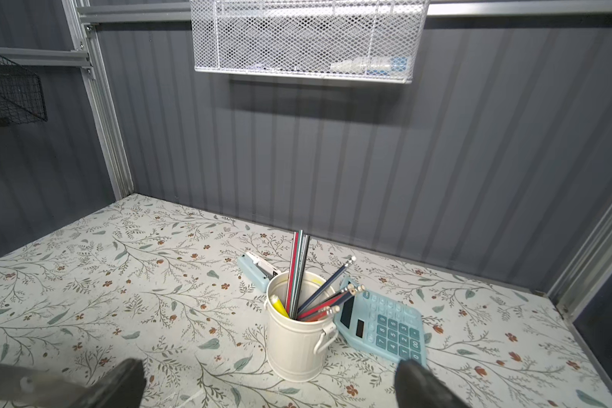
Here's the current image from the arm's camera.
Considering the pale blue calculator and the yellow marker seen at (x=278, y=305), the one nearest the gripper tips turns out to be the yellow marker.
Straight-line range from the fingertips to the white cup: 25 cm.
